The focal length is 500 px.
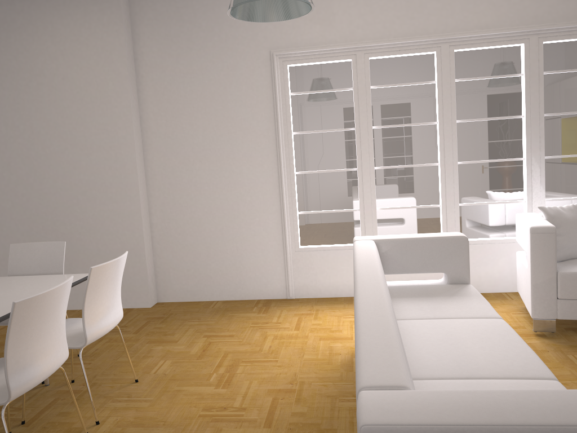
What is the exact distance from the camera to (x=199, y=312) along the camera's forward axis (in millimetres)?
4938

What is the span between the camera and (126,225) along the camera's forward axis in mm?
5154

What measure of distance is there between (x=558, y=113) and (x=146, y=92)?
4062 millimetres

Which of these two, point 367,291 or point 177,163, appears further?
point 177,163

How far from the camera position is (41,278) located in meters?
3.62

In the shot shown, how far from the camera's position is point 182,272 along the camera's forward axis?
5.33m

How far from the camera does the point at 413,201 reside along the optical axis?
4.99 m

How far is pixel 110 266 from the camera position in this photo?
3020mm

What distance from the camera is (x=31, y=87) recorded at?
5.12 meters

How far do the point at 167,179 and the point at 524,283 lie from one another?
3513mm

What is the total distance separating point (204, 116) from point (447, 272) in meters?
2.89

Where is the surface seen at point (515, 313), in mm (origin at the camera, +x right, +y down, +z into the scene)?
(1955, 928, 4307)

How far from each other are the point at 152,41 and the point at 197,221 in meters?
1.89

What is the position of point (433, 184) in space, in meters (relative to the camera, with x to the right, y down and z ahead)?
(1.44, -0.22, 4.95)

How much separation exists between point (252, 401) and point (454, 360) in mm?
1377

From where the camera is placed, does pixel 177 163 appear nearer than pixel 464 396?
No

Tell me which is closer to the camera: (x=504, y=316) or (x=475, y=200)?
(x=504, y=316)

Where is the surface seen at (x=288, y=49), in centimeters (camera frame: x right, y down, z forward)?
(0, -154, 492)

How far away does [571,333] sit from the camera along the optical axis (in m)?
3.79

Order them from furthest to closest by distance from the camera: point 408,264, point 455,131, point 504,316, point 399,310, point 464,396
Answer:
point 455,131 → point 504,316 → point 408,264 → point 399,310 → point 464,396

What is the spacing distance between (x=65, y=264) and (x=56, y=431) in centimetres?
271

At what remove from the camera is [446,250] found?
350 centimetres

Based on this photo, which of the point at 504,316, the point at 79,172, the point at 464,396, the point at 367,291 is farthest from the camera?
the point at 79,172
